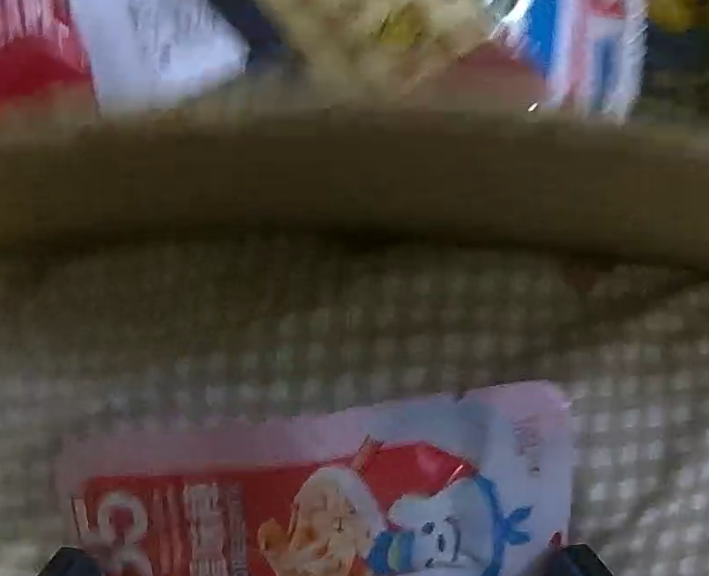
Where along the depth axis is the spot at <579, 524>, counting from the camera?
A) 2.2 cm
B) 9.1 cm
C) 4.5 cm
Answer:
B
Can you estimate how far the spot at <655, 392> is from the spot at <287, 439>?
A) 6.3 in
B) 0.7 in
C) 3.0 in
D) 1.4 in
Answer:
C
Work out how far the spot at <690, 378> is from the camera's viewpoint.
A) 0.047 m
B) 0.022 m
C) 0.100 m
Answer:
C
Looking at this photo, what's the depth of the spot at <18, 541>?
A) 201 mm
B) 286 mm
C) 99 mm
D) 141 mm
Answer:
C
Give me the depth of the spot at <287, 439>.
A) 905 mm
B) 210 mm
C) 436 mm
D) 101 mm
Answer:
D
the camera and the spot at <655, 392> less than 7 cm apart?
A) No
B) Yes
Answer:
A
